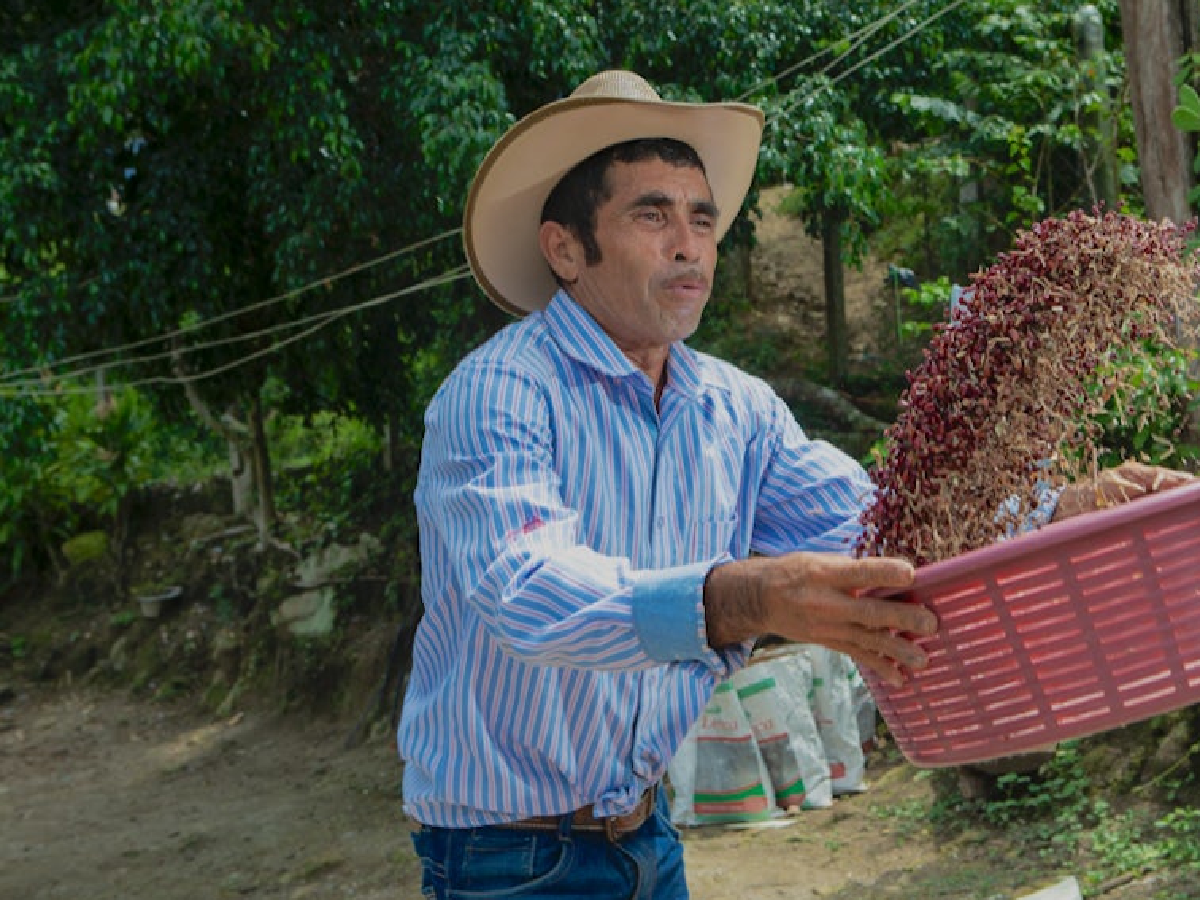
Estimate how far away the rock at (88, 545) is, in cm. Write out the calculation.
Edges: (62, 553), (109, 541)
True size ≈ 37.5 cm
Size in pixels = √((109 − 62)² + (553 − 541)²) = 49 px
Focal length ≈ 1520 px
Distance = focal length × true size / size in pixels = 1520 × 37.5 / 49 = 1163.3 cm
